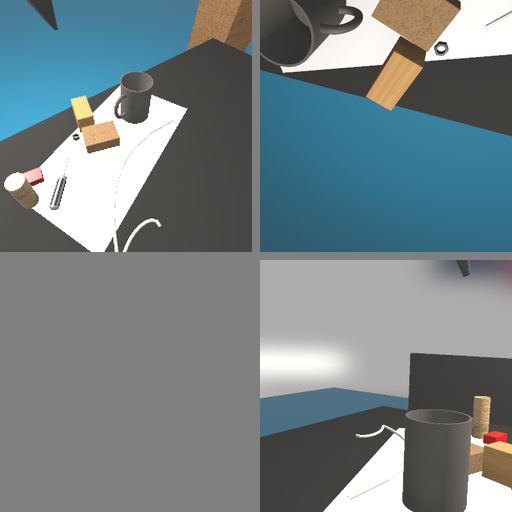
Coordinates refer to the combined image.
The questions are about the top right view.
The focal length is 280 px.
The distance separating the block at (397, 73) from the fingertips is 29.8 centimetres.
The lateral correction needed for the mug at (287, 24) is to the left.
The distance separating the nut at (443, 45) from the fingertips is 32.9 centimetres.
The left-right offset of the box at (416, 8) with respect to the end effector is 6.1 centimetres to the right.
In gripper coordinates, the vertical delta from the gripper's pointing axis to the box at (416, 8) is 8.0 centimetres up.
